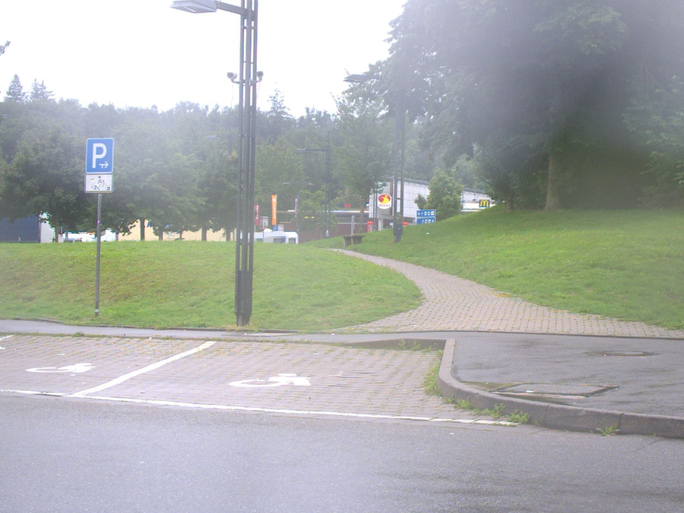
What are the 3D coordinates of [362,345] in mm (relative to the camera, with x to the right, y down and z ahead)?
(271, 1186, 19603)

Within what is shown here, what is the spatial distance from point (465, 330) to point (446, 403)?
743 centimetres

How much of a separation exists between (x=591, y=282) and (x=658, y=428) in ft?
55.1

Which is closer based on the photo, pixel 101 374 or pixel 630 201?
pixel 101 374

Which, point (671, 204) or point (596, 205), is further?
point (596, 205)

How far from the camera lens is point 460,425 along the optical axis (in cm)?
1216

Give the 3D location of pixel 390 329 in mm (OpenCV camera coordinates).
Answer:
(735, 1087, 22036)

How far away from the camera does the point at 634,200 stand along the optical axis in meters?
49.0

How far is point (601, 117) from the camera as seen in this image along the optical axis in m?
47.0

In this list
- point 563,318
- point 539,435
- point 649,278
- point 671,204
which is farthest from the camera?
point 671,204

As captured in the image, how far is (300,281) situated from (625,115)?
2242 centimetres

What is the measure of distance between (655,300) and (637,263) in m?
3.06

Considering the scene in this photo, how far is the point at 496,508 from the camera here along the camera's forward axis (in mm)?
8254

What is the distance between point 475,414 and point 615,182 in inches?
1499

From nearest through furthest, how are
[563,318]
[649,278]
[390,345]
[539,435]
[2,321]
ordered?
[539,435] < [390,345] < [563,318] < [2,321] < [649,278]

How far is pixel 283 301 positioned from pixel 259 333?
311 centimetres

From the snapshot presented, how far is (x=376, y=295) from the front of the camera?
83.5 ft

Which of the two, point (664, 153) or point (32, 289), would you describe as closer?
point (32, 289)

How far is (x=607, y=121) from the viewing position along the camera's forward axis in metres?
46.8

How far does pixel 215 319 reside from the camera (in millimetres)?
24505

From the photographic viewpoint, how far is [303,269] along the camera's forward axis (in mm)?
27863

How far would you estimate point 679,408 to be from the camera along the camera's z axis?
11.9 m

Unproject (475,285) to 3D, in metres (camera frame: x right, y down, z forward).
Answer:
(2.69, 0.58, 29.44)
